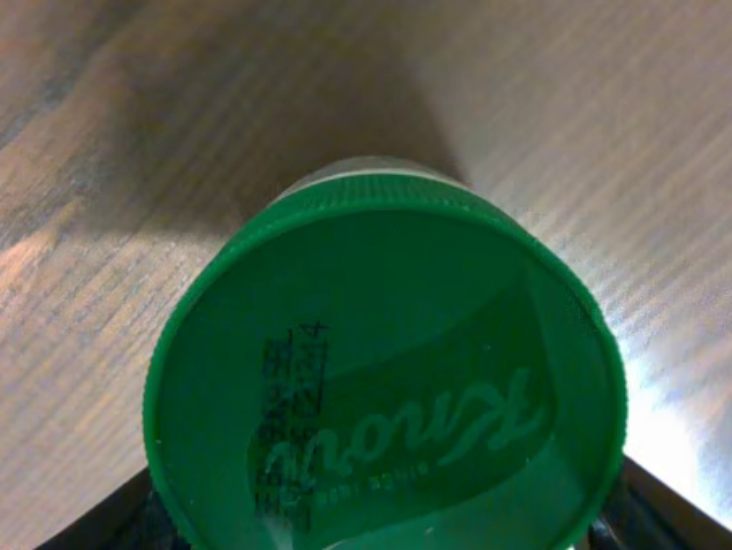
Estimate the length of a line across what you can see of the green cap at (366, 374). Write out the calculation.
Physical size ≈ 6.1 cm
Opposite edges: (148, 376), (622, 372)
Size in the image = √((622 - 148)² + (376 - 372)²) = 474 px
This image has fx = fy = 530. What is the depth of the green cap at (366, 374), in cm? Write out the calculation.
Distance from the camera = focal length × physical size / size in the image = 530 × 6.1 / 474 = 6.8 cm
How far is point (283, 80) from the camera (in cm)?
13.6
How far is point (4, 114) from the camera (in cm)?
13.6
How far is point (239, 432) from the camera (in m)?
0.074
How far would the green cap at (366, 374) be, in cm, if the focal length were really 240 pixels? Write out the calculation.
Distance from the camera = focal length × physical size / size in the image = 240 × 6.1 / 474 = 3.1 cm
